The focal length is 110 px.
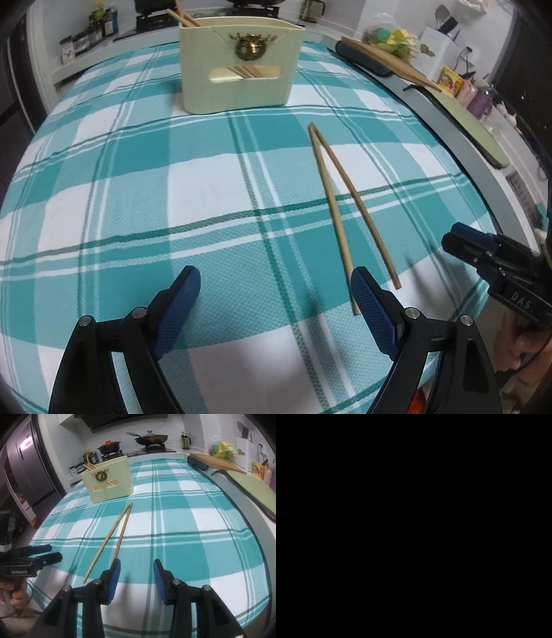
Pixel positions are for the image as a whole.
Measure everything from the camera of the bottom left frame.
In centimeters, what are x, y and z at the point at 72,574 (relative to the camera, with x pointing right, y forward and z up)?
(-13.4, 18.3, -8.7)

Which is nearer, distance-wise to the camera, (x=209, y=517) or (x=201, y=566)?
(x=201, y=566)

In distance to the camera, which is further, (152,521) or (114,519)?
(114,519)

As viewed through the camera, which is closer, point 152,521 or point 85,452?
point 152,521

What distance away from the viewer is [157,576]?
99mm

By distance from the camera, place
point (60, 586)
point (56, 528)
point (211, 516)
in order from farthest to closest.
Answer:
point (56, 528)
point (211, 516)
point (60, 586)

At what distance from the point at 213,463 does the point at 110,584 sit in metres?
0.496

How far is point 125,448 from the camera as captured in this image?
99.1 centimetres

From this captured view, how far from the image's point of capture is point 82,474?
274 mm

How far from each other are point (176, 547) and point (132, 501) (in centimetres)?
19.5

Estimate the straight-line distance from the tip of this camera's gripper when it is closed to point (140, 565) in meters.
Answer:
0.047

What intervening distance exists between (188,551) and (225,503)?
0.696ft

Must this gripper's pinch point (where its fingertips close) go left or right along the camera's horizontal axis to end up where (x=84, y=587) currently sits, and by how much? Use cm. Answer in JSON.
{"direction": "left", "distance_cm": 4.1}

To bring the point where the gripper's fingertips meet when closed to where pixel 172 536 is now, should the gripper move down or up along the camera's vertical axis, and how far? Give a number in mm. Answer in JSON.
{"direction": "up", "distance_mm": 30}

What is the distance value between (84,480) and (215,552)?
0.403 meters

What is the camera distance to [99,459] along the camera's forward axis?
1.072 metres

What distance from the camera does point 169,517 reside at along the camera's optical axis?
0.760 ft

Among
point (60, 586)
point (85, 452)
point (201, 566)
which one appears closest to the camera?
point (201, 566)

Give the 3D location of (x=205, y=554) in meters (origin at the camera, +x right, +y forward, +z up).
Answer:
(0.121, 0.153, -0.036)

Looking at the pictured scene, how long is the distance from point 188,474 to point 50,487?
120.9 cm

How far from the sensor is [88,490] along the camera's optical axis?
32.1 centimetres

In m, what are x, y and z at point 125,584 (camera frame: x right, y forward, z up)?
(-0.017, 0.155, -0.081)

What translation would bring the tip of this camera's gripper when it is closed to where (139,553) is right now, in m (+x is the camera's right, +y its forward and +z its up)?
(0.006, 0.059, 0.000)

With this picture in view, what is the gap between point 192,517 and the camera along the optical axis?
0.706 ft

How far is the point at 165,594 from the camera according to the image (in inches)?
2.70

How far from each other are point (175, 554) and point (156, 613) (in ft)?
0.335

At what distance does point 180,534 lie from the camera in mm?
193
